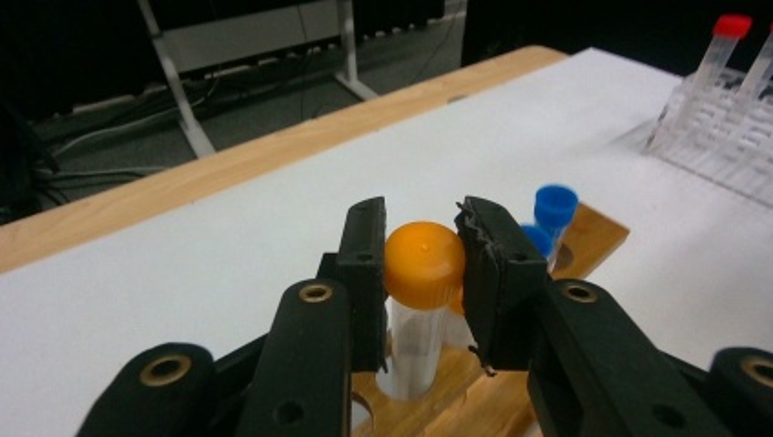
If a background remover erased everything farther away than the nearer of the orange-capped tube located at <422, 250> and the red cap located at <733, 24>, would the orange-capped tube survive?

yes

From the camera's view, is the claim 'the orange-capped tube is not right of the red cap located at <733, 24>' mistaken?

no

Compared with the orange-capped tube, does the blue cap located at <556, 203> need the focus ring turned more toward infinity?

yes

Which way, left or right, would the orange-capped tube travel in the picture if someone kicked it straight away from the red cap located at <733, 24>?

left

